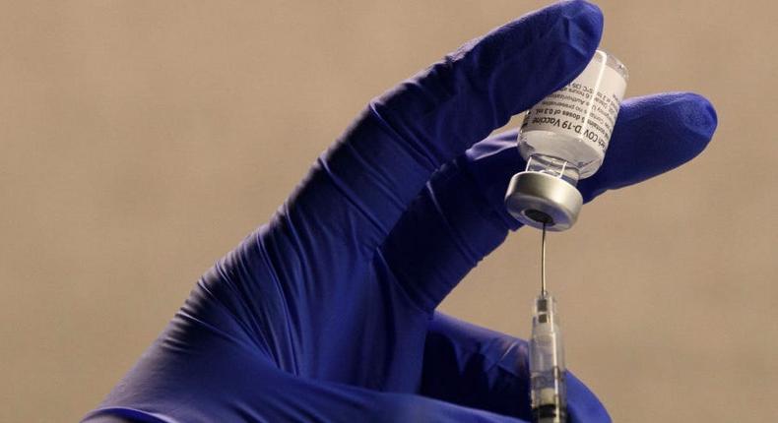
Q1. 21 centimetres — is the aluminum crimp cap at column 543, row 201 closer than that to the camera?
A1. No

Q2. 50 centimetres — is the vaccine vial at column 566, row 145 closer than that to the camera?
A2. Yes

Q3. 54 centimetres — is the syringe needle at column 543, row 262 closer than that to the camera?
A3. Yes

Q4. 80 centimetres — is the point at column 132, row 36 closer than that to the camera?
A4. Yes

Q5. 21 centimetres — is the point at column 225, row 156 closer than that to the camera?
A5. No

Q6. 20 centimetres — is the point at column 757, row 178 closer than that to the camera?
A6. No

